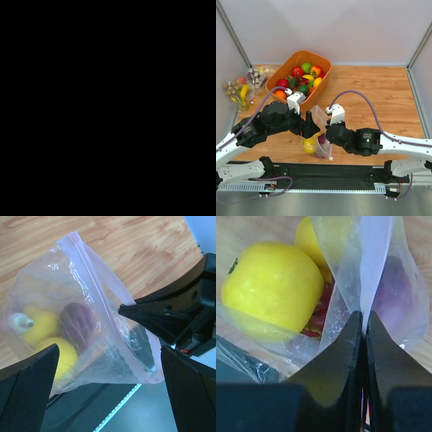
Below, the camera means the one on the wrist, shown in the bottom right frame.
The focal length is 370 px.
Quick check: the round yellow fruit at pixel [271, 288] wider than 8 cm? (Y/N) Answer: N
